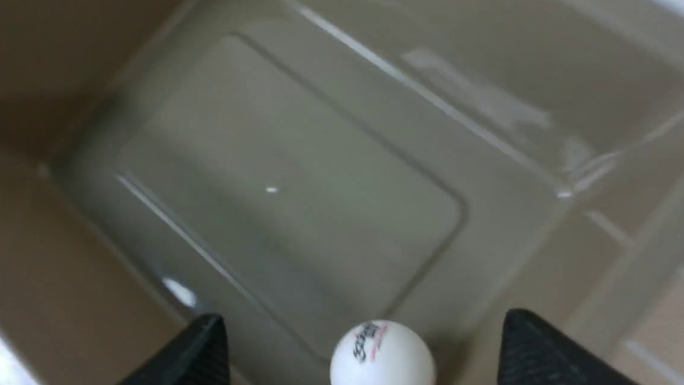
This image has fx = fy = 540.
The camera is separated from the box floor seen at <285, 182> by 0.275 meters.
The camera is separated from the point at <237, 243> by 0.271 meters.
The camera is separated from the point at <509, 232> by 0.246 meters.
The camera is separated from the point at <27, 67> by 0.279 meters.
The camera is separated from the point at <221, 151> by 0.288 meters.
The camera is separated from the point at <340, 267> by 0.257 meters.
